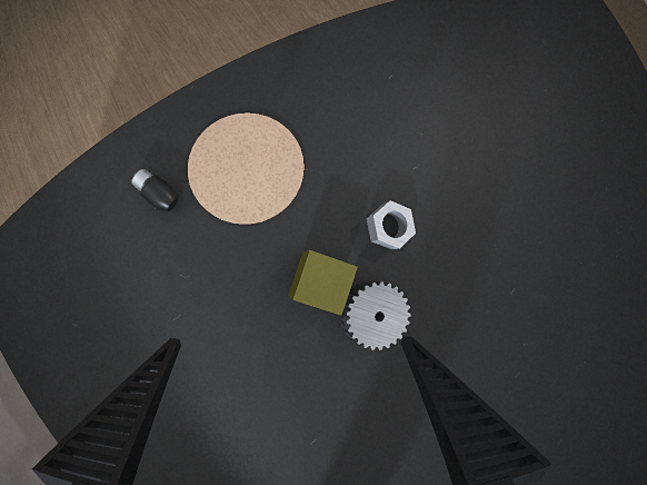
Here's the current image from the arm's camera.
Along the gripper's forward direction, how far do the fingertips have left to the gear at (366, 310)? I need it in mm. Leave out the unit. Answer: 86
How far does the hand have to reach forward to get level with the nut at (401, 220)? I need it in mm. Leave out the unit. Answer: 128
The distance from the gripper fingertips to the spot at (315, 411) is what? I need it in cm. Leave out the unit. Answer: 14.1
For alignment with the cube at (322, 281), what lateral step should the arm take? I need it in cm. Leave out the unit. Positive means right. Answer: 2.1
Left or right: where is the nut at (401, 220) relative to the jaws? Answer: right
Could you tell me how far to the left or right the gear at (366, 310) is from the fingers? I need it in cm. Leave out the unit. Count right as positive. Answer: 5.5
